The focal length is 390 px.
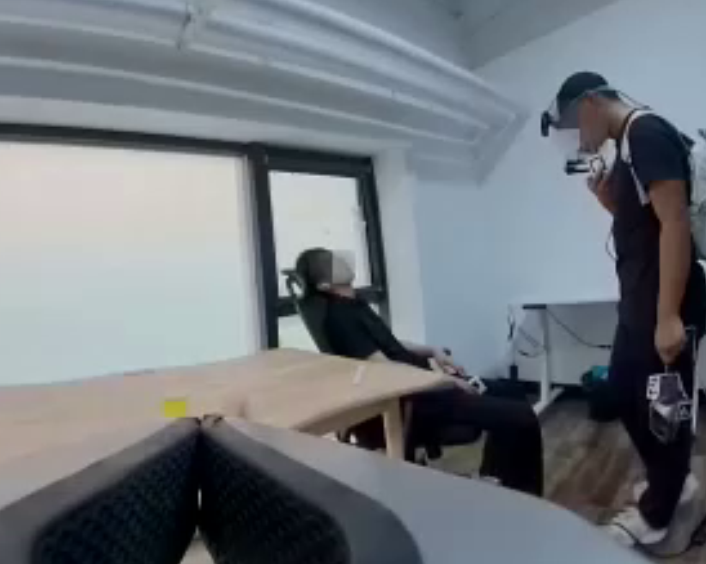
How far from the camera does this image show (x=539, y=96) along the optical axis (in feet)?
8.703

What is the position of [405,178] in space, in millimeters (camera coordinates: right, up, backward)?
(334, 608, -2377)

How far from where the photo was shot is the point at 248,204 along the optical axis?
75.23 inches

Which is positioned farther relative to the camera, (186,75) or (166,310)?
(166,310)

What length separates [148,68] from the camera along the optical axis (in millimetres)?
1245

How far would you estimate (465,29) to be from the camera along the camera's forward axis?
2.955 metres

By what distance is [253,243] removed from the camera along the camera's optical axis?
191.0cm

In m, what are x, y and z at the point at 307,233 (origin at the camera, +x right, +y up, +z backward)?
(-0.245, 0.273, -2.194)

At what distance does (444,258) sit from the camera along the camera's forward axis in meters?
2.569

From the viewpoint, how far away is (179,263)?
5.492 ft

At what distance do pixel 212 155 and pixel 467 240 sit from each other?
1830 millimetres

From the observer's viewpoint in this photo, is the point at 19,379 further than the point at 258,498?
Yes

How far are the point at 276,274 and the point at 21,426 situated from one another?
1430 mm

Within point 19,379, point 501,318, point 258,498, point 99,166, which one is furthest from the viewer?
point 501,318

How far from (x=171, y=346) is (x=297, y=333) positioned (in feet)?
2.256

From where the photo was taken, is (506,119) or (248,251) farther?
(506,119)

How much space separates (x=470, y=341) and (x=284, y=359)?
1624 millimetres

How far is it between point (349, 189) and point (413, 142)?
508 mm

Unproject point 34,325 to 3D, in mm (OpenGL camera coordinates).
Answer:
(-1225, -226, -1200)

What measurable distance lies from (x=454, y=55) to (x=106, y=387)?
321.9 centimetres

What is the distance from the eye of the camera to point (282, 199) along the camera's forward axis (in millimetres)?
2077

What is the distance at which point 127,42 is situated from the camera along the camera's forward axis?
110.3cm

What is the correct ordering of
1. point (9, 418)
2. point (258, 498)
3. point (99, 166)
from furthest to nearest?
point (99, 166) > point (9, 418) > point (258, 498)
